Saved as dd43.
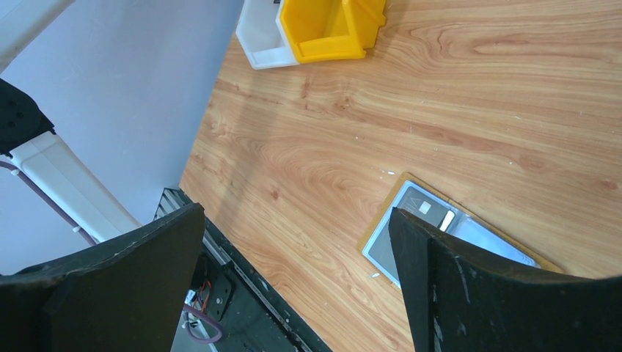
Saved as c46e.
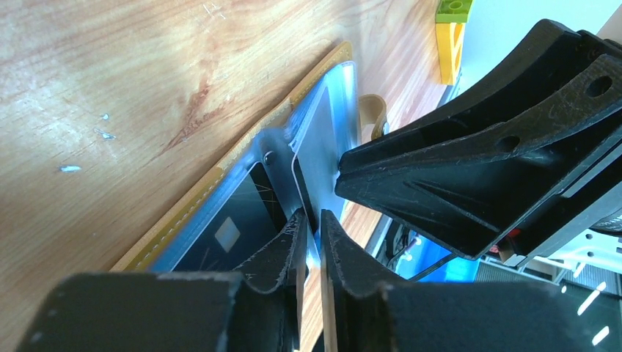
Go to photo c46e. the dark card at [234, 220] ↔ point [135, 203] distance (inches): 1.3
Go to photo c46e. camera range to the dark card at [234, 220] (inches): 4.4
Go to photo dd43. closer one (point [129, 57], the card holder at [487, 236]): card holder at [487, 236]
